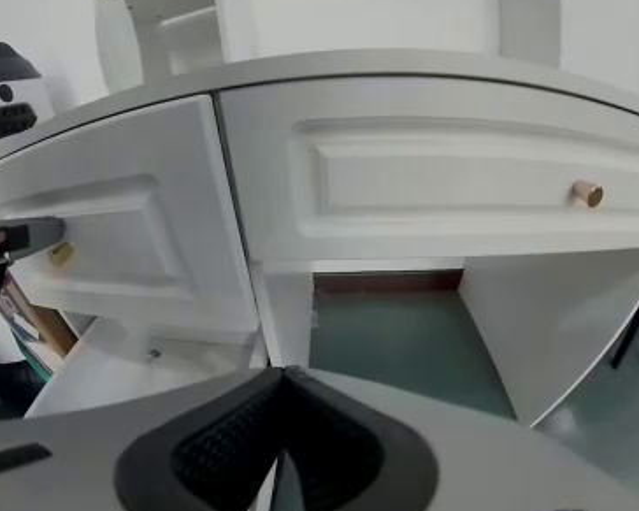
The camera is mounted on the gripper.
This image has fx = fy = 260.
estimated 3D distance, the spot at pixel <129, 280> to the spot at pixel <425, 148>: 30.4 centimeters
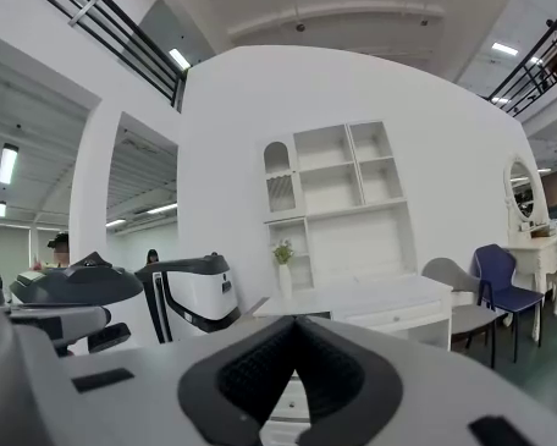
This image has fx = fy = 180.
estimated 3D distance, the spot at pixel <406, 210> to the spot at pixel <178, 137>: 237.2 centimeters
